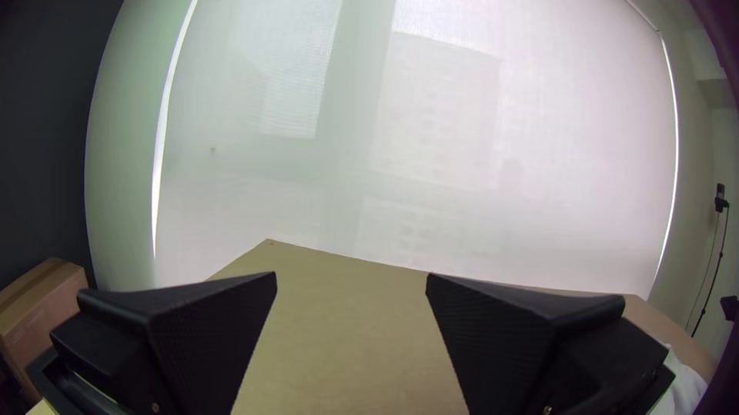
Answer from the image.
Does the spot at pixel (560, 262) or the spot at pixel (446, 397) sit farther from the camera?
It would be the spot at pixel (560, 262).
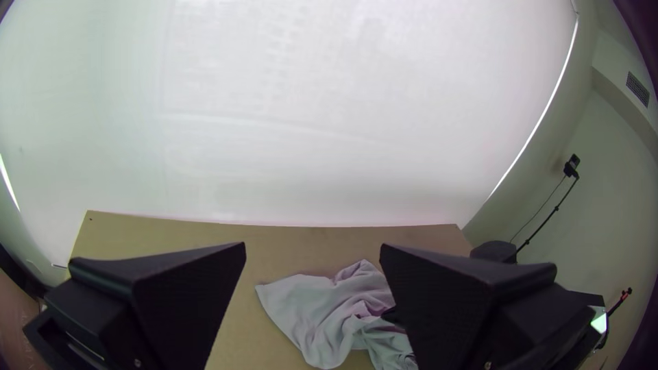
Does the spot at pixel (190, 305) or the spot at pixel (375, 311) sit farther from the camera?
It would be the spot at pixel (375, 311).
